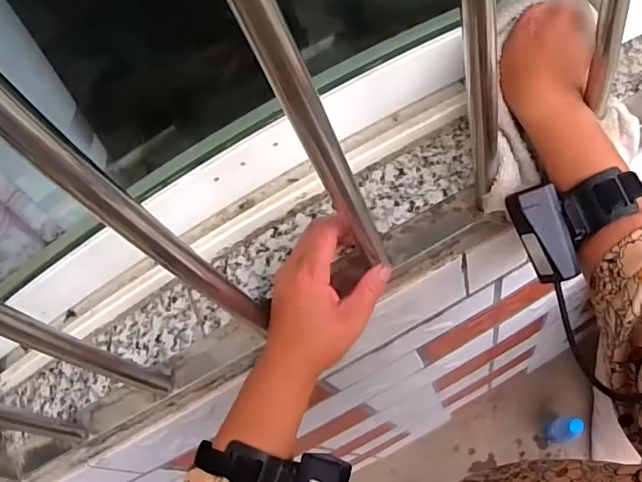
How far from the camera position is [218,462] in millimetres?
359

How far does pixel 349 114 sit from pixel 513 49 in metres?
0.153

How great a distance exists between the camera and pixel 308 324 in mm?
371

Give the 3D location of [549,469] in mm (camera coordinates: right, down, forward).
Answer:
(126, 130, 264)

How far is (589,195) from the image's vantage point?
13.34 inches

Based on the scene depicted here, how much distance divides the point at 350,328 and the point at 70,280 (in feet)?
0.919

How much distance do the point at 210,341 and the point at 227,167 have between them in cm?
14.4

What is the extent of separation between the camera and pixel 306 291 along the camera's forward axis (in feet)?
1.207

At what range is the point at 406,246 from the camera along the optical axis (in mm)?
433

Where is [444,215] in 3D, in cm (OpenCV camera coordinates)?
(10.1, -2.2, 43.3)

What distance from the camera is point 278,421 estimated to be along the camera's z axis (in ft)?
1.200

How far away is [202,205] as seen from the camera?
46.5 cm

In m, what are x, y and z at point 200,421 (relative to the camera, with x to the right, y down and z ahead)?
(-0.115, 0.165, 0.472)

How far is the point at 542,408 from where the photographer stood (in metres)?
1.242

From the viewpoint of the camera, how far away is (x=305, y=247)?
1.235 ft
